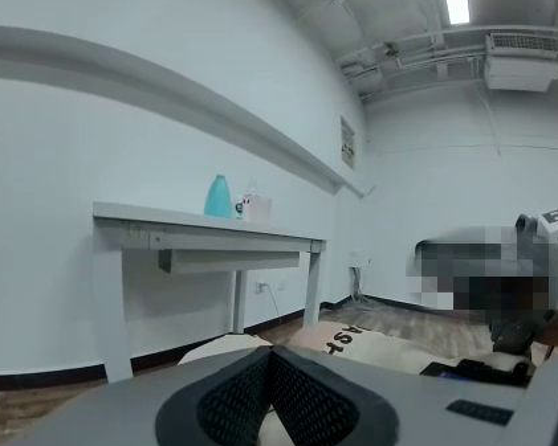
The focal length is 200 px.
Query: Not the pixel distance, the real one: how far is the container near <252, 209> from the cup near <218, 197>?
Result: 14 centimeters
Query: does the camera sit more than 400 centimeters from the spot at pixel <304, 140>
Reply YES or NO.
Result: NO
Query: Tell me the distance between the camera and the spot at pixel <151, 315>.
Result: 84 centimeters
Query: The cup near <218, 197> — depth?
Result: 56 centimeters
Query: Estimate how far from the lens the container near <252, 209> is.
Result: 67 centimeters
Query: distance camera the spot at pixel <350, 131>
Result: 243 centimeters
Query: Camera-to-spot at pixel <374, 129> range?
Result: 285 centimeters
